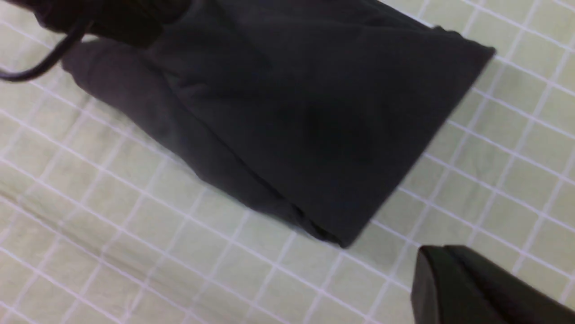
Q1. Looking at this photo, what's the depth of point x=352, y=226 (metres)?
A1. 0.342

Q2. Estimate how far from the lens point x=318, y=292 is. Answer in metres.
A2. 0.372

Q3. What's the 3D distance point x=425, y=216 to point x=289, y=232 (metres)?
A3. 0.127

Q4. What's the camera's distance to point x=425, y=216 (metres)?
A4. 0.379

Q5. How far away does point x=262, y=177 sit from the point where this was shot (metres)?
A5. 0.349

Q6. Estimate the distance from the camera to point x=289, y=232. Answer in metres.
A6. 0.379

